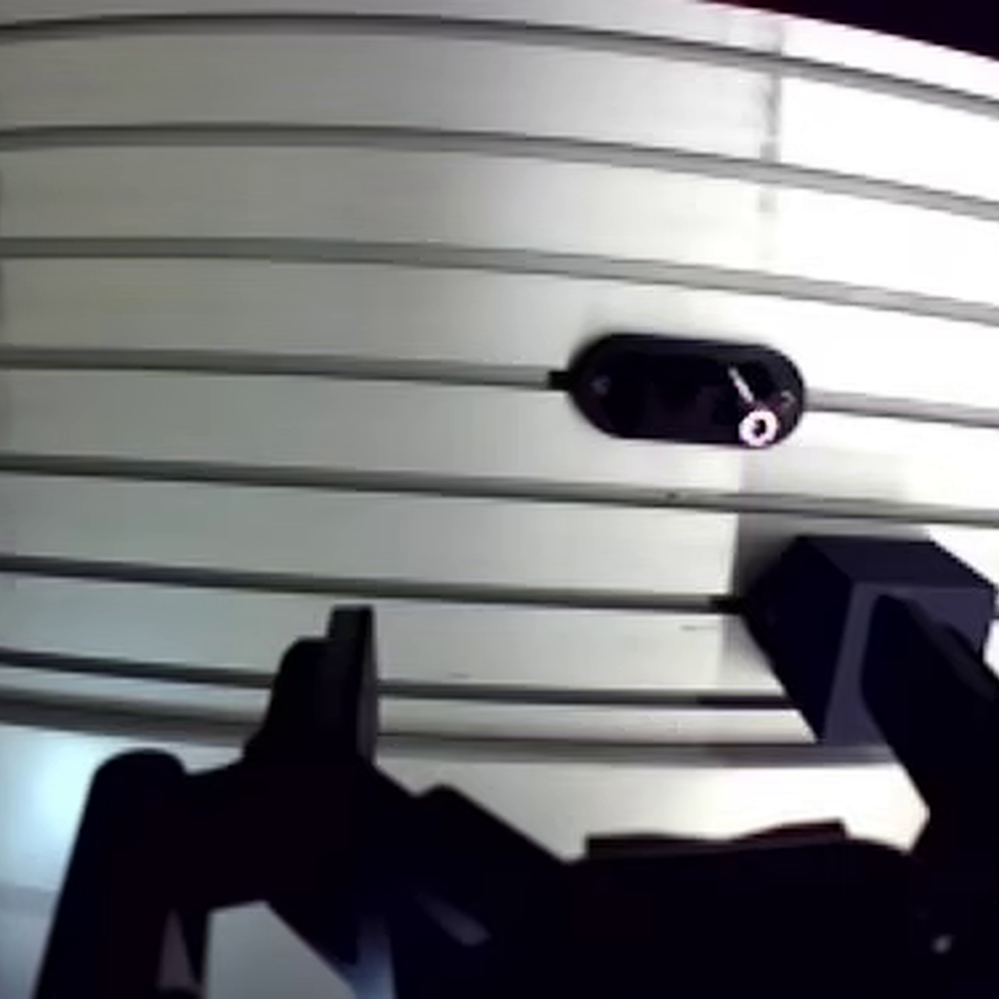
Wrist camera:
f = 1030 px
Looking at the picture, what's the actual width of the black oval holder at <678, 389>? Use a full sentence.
A gripper closing on the black oval holder at <678, 389> needs an opening of about 4.4 cm.
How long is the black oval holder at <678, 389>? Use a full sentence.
The span of the black oval holder at <678, 389> along its longest direction is 11.0 cm.
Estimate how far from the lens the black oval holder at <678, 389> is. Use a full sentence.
The black oval holder at <678, 389> appears at a camera distance of 43.1 cm.
